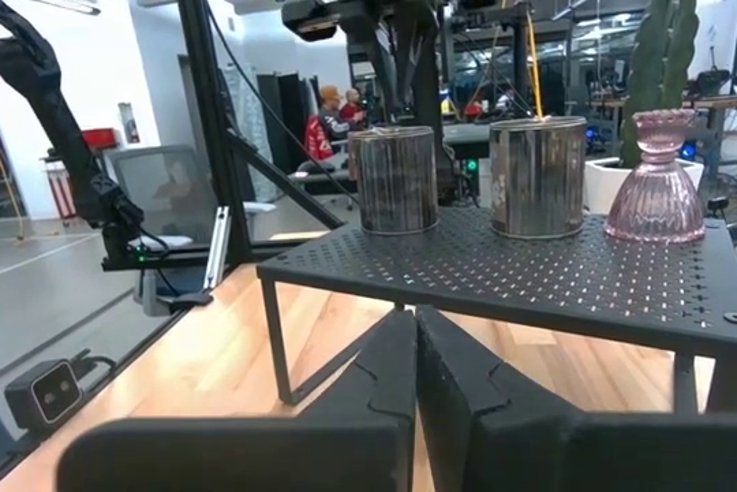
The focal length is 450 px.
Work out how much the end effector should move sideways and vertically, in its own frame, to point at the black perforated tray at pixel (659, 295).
right: 148 mm, then down: 54 mm

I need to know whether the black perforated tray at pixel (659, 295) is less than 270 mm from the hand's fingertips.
yep

